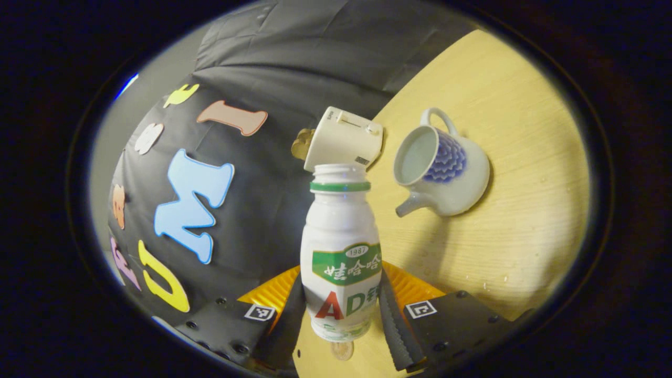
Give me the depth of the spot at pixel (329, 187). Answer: 95 mm or so.
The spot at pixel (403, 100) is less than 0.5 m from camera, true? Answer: Yes
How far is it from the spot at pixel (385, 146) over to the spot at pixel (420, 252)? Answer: Best guess: 295 mm.
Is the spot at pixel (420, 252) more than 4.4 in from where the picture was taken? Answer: Yes
